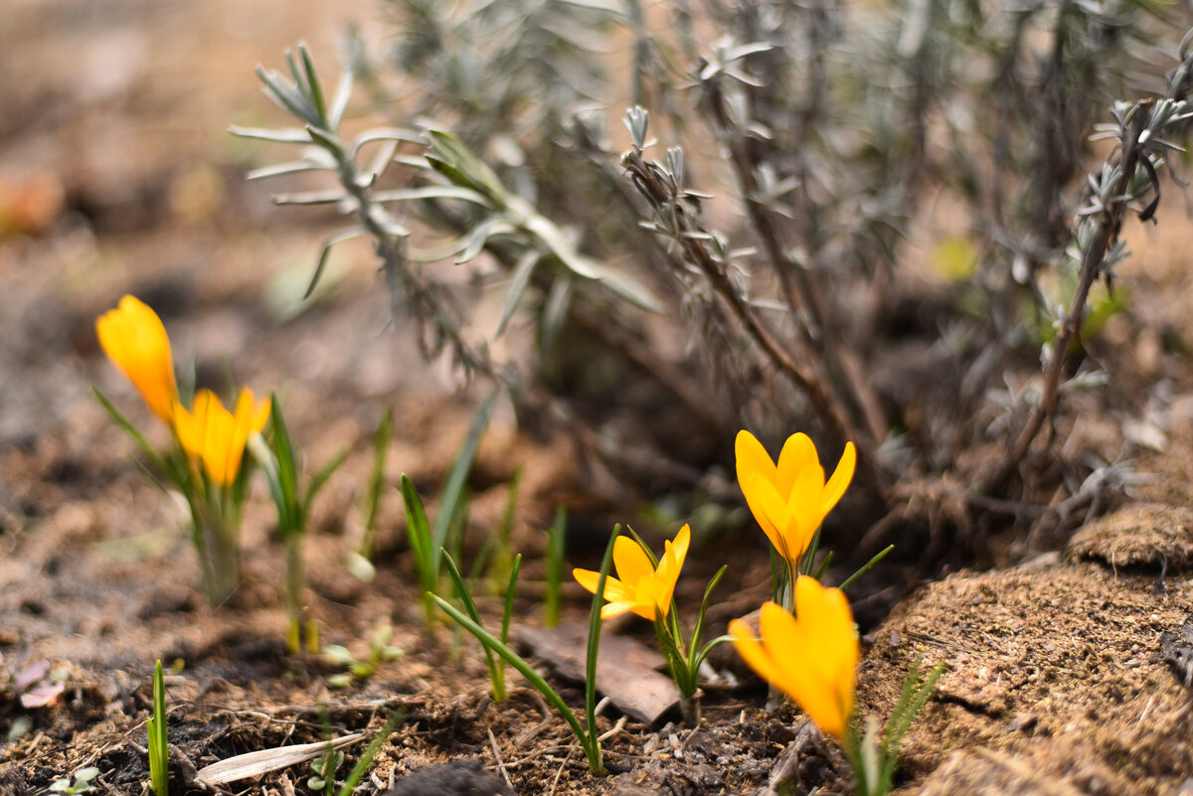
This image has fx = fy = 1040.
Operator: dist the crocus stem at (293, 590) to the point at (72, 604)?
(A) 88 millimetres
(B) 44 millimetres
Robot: A
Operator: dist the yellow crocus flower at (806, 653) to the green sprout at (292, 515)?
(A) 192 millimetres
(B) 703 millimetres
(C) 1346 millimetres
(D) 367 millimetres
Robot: A
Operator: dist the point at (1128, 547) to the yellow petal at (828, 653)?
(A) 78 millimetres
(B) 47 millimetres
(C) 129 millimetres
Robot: C
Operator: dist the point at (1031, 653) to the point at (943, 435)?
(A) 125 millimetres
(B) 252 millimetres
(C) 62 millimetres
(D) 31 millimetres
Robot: A
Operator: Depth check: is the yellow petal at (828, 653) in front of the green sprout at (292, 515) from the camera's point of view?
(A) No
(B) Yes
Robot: B
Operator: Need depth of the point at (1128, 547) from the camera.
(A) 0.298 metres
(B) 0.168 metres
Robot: A
